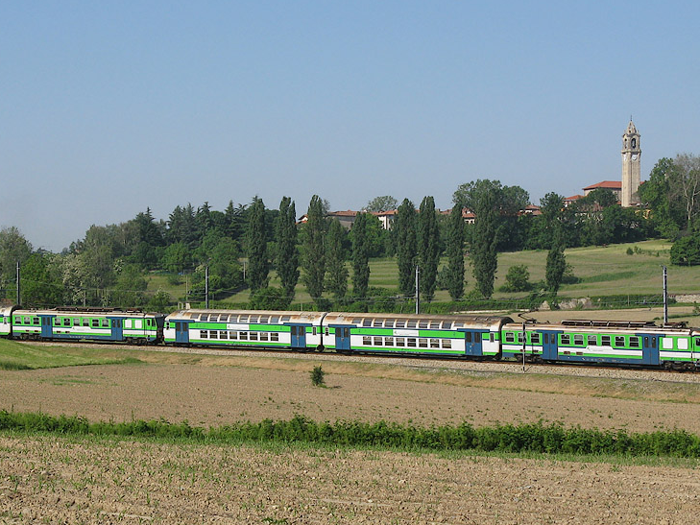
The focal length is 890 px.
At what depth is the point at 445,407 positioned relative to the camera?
42442 mm

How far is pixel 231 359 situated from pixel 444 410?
2602 centimetres

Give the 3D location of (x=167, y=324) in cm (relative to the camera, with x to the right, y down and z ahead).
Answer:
(-1452, 497, 7007)

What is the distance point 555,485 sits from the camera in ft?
68.0

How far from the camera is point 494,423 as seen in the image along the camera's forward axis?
35.4m

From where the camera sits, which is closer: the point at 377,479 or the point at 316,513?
the point at 316,513

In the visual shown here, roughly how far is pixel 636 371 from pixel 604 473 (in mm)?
31086

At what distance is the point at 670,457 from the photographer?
91.7ft

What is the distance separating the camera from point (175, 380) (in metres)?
51.7

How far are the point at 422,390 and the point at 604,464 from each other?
82.2 feet

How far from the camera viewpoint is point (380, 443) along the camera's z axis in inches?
1112

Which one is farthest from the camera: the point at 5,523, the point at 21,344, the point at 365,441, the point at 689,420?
the point at 21,344

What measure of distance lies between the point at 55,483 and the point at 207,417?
17700 mm

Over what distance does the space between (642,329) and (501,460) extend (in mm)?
31629

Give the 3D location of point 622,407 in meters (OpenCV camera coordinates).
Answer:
(13.19, 7.04, 43.48)

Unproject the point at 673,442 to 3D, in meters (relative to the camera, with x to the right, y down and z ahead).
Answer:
(10.41, 5.83, 28.97)

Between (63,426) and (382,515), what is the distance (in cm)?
1500

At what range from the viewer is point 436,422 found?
36.6m

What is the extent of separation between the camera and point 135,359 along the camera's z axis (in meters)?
64.2

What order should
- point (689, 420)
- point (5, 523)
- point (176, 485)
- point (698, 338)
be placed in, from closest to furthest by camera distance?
point (5, 523) < point (176, 485) < point (689, 420) < point (698, 338)

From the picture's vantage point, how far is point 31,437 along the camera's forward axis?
2527 centimetres

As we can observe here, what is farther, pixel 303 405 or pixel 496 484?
pixel 303 405

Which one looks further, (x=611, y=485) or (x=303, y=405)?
(x=303, y=405)
